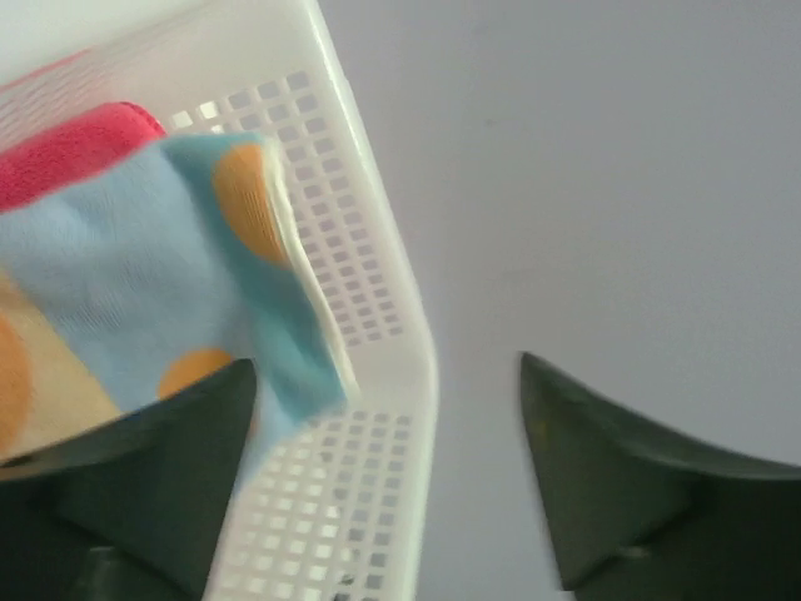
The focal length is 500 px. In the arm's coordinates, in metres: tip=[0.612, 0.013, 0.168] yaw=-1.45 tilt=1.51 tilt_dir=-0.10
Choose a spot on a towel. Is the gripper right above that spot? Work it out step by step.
Towel: pixel (107, 244)
Going straight down, the gripper lands at: (118, 394)
Gap right in the image ≈ -0.031 m
Gap up in the image ≈ 0.041 m
Image right, in the arm's axes = (cos(yaw), sin(yaw)) = (cos(-1.45), sin(-1.45)) = (0.121, -0.993)
Image up, in the arm's axes = (-sin(yaw), cos(yaw)) = (0.993, 0.121)
Move = gap right * image right + gap up * image up = -0.031 * (0.121, -0.993) + 0.041 * (0.993, 0.121) = (0.037, 0.036) m
New position = tip + move = (0.612, 0.013) + (0.037, 0.036) = (0.649, 0.049) m
Distance to move = sqrt(0.037^2 + 0.036^2) = 0.052 m
Lined up (within 0.02 m)? 0.052 >= 0.02, so no
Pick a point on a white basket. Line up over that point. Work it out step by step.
White basket: pixel (327, 526)
Going straight down, the gripper lands at: (118, 394)
Gap right in the image ≈ 0.135 m
Gap up in the image ≈ -0.038 m
Image right, in the arm's axes = (cos(yaw), sin(yaw)) = (cos(-1.45), sin(-1.45)) = (0.121, -0.993)
Image up, in the arm's axes = (-sin(yaw), cos(yaw)) = (0.993, 0.121)
Move = gap right * image right + gap up * image up = 0.135 * (0.121, -0.993) + (-0.038) * (0.993, 0.121) = (-0.021, -0.139) m
New position = tip + move = (0.612, 0.013) + (-0.021, -0.139) = (0.591, -0.126) m
Distance to move = sqrt((-0.021)^2 + (-0.139)^2) = 0.141 m
Lined up already (within 0.02 m)? 0.141 >= 0.02, so no
